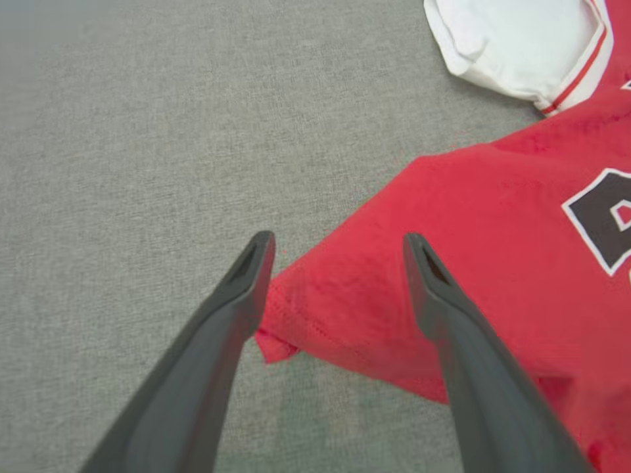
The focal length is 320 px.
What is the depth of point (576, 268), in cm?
14.3
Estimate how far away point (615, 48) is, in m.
0.192
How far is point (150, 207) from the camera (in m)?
0.177
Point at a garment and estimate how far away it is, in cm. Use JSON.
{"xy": [581, 217], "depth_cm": 15.1}
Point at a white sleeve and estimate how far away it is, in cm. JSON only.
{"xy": [520, 45], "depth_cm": 20.7}
